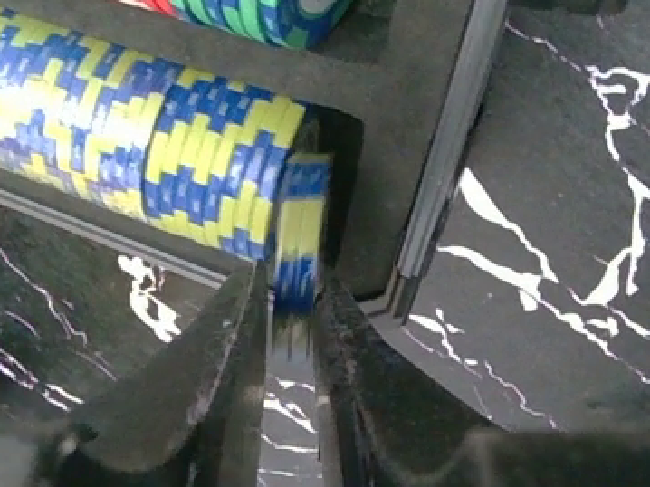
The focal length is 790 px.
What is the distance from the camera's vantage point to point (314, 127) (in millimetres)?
152

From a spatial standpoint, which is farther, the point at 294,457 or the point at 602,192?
the point at 294,457

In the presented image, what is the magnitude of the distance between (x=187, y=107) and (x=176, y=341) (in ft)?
0.211

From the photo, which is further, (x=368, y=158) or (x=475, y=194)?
(x=475, y=194)

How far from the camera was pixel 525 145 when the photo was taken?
0.197 meters

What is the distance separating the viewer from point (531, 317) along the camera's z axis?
0.754ft

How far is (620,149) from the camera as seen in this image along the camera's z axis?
0.622ft

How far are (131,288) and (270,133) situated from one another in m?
0.153

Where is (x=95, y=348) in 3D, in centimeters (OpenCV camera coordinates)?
(-9.2, 4.2, 31.5)

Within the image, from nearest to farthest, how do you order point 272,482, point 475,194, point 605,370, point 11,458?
point 11,458 < point 475,194 < point 605,370 < point 272,482

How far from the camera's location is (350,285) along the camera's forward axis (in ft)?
0.568

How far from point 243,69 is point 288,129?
0.049ft

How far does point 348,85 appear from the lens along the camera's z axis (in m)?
0.145

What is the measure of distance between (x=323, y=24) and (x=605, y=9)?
0.048 metres

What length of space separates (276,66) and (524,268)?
0.106 meters

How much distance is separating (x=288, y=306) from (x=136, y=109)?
0.160 feet

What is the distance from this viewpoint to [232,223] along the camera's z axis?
0.154 metres

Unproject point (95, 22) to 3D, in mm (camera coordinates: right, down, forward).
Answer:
(-47, -45, 154)

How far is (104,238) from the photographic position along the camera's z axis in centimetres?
19.2

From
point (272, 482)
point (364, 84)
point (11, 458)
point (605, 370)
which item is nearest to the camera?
point (11, 458)

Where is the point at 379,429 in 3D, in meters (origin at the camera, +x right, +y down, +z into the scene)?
(0.005, 0.018, 0.079)

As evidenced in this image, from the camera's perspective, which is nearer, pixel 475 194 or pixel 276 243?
pixel 276 243

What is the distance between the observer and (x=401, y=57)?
13.7cm
